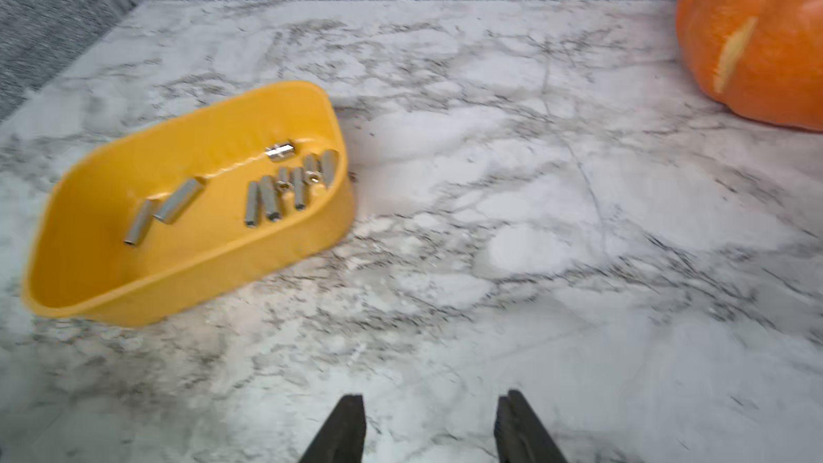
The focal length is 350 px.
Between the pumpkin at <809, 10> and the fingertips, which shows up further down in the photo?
The fingertips.
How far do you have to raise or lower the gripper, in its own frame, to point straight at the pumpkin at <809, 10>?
Up: 3.9 inches.
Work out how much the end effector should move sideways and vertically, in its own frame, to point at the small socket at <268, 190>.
Left: 6.3 inches; down: 1.7 inches.
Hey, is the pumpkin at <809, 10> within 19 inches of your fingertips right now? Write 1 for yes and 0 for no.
1
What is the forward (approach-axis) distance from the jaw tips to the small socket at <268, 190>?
9.8 inches.
